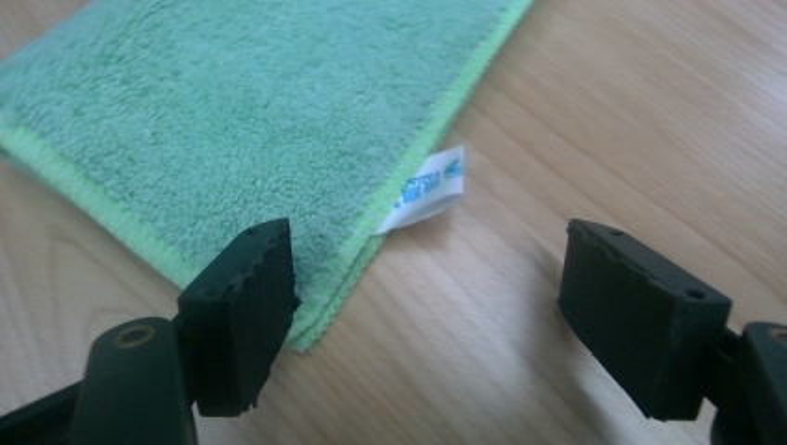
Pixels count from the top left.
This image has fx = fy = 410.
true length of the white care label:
0.026 metres
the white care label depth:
0.098 metres
